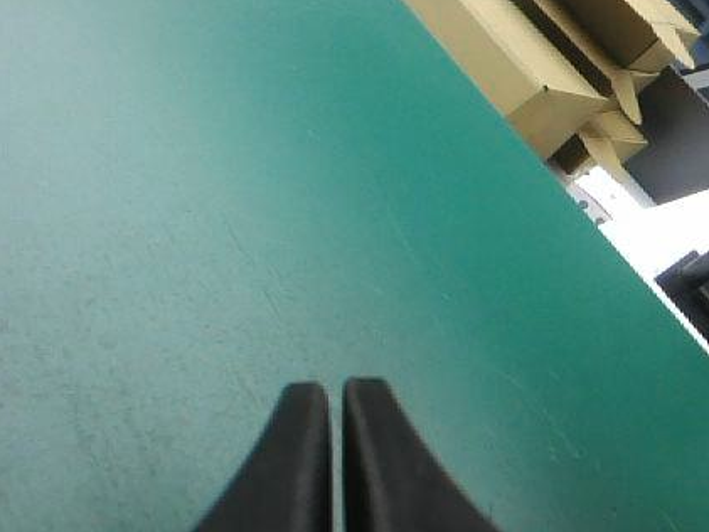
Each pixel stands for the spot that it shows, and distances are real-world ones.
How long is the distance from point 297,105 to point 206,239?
7.97 inches

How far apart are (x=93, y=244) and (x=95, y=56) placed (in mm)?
165

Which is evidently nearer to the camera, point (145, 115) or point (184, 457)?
point (184, 457)

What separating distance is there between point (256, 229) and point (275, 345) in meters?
0.089

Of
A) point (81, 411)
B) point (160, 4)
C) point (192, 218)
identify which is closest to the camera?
point (81, 411)

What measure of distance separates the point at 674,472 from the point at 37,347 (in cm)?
47.7

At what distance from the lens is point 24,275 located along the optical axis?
39.4 centimetres

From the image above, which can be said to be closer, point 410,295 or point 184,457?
point 184,457

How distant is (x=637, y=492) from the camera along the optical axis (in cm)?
58.9

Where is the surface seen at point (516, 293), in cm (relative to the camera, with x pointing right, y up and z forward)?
(12.8, -2.2, 67.0)

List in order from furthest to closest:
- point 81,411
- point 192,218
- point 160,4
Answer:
point 160,4 > point 192,218 > point 81,411

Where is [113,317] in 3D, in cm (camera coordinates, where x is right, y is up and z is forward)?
(-11.9, -2.5, 41.0)

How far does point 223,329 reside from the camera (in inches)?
17.71

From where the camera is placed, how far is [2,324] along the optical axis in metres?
0.371

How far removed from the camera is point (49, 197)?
0.433 metres

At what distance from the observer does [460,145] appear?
791mm

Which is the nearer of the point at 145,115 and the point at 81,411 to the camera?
the point at 81,411

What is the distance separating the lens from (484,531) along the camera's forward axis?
3.14 inches

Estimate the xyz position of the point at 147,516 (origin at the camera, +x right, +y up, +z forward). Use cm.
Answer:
(-8.8, -10.6, 35.8)

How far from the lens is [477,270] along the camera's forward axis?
25.83 inches

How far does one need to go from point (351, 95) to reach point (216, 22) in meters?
0.134

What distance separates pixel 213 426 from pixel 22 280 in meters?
0.114

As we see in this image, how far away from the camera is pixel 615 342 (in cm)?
71.8
